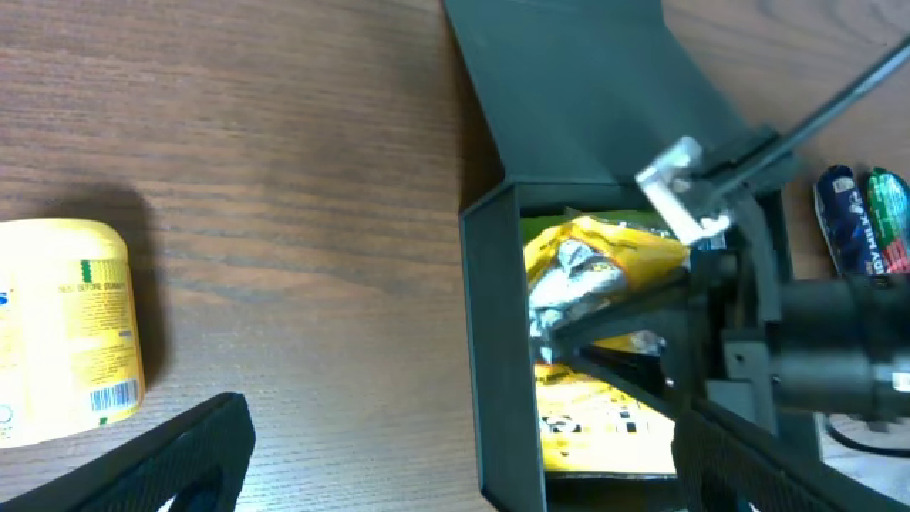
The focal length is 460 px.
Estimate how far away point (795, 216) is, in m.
0.42
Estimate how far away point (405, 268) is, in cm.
29.9
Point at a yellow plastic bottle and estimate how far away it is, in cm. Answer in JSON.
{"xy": [71, 360], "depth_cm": 19.4}
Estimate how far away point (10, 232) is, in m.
0.19
